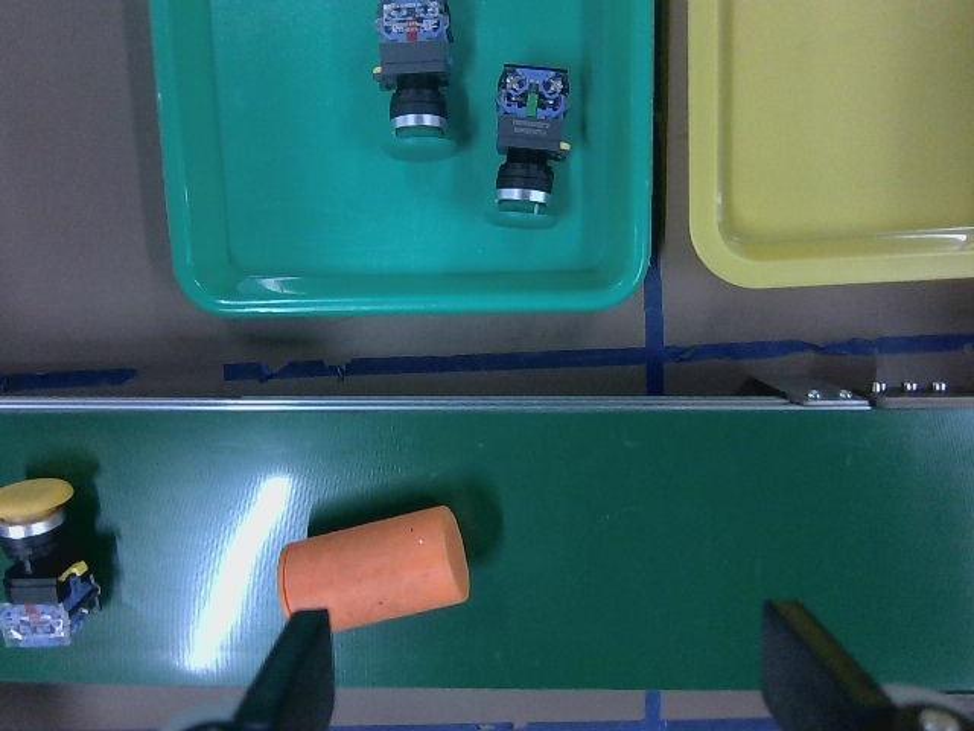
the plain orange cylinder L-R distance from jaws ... 54 millimeters to the left
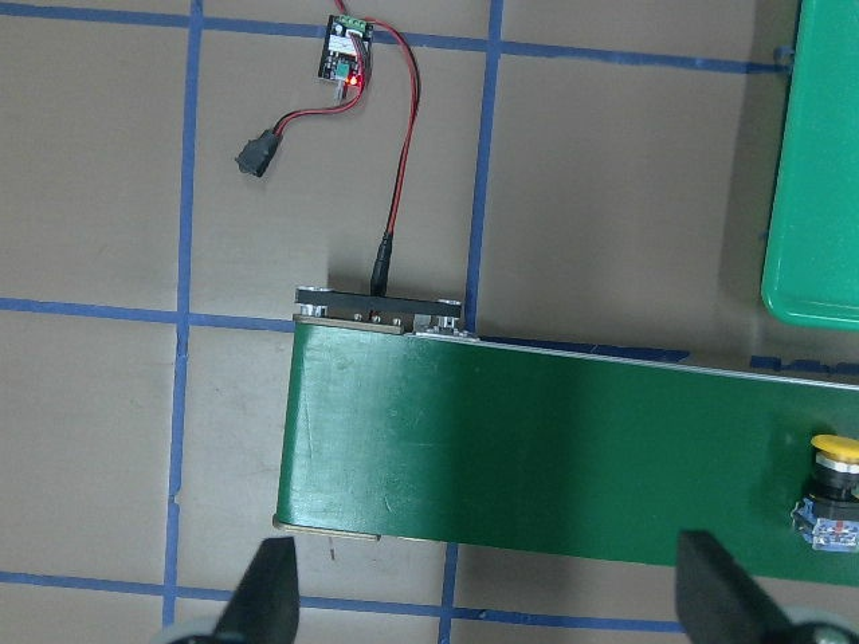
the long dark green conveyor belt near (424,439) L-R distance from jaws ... 21 millimeters to the left
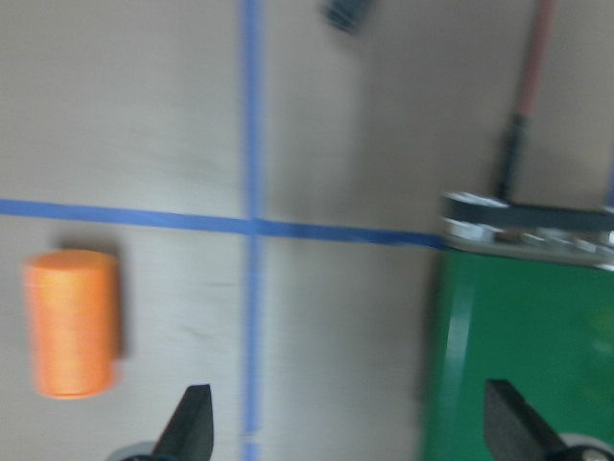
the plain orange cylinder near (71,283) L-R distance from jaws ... 151 millimeters to the left
